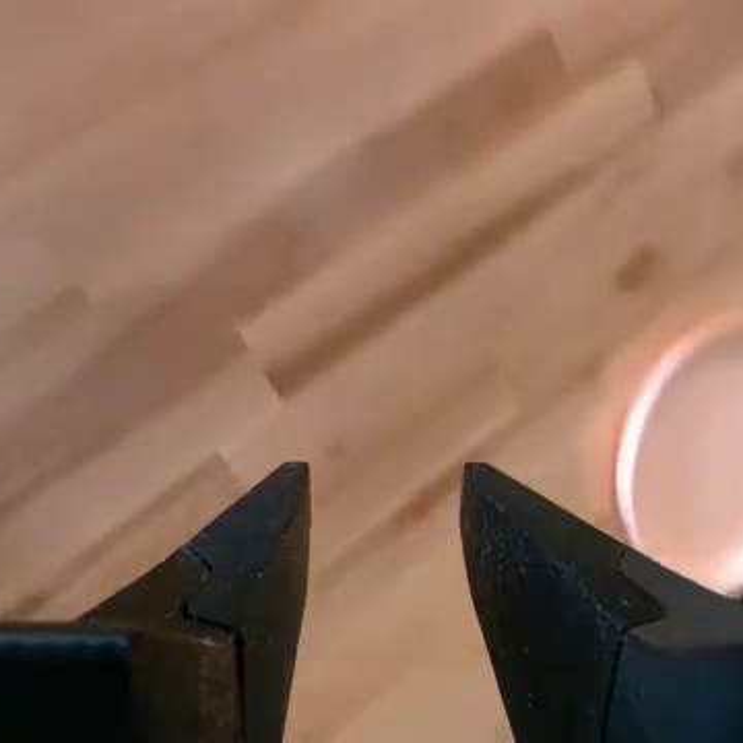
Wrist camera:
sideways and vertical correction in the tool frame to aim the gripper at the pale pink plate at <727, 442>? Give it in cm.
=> 25.7 to the right, 14.1 down
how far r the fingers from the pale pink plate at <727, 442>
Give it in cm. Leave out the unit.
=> 43.0
